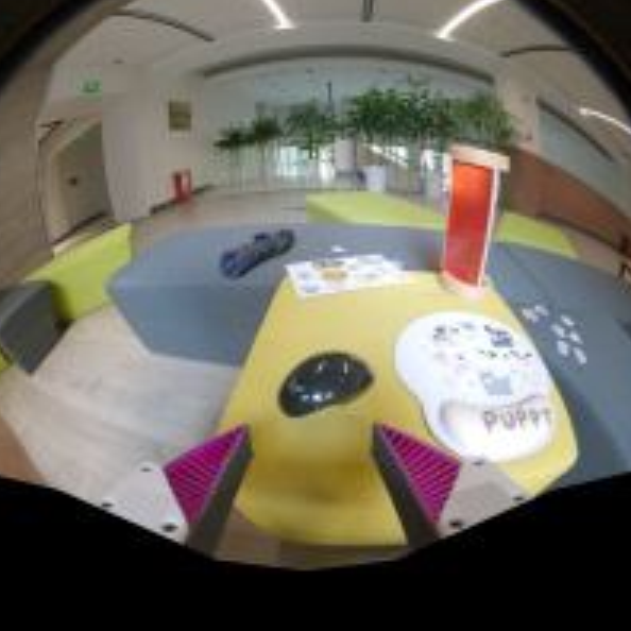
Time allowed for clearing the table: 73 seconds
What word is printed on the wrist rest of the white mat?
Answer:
The wrist rest has the word PUPPY printed on it.
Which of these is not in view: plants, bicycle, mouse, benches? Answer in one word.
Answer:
Bicycle
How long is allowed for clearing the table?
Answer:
The time allowed for clearing the table is 73 seconds.
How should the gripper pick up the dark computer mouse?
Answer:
Grip it gently by its two sides, since its shiny, curved shell could slip.
i need the depth for the black mouse at column 326, row 380
Answer in inches. No need to be exact.
Answer:
10 inches
